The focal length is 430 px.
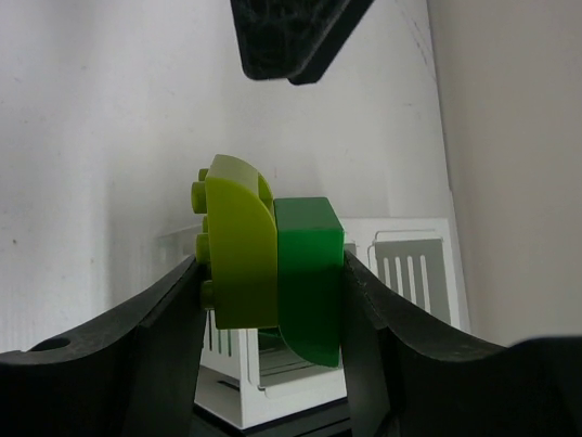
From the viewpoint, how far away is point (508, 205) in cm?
52.5

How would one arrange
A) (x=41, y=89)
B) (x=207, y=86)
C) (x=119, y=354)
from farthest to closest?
1. (x=207, y=86)
2. (x=41, y=89)
3. (x=119, y=354)

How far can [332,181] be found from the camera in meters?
0.442

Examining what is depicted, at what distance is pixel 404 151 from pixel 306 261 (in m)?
0.425

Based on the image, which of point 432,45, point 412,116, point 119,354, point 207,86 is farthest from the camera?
point 432,45

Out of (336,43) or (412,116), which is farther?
(412,116)

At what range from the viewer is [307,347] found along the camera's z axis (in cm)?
13.4

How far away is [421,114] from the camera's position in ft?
1.796

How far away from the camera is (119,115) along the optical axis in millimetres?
325

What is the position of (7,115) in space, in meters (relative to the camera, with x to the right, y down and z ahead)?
(-0.191, -0.069, 0.281)

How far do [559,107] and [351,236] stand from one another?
1.176 ft

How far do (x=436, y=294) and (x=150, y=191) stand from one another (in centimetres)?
23.4

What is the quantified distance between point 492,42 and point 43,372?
619 mm

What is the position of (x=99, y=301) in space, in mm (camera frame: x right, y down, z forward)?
(-135, 58, 300)

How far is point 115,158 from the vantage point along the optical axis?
319 millimetres

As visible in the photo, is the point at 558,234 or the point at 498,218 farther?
the point at 498,218

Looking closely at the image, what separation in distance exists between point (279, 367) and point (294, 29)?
22.1cm

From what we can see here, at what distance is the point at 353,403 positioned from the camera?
0.363ft

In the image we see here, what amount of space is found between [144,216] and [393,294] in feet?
0.858

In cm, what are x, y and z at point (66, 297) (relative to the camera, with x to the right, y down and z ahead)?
(-15.2, 5.4, 28.8)

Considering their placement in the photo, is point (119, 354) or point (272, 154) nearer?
point (119, 354)

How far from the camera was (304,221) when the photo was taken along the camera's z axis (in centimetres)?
12.8

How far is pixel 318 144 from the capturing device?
43.8 centimetres
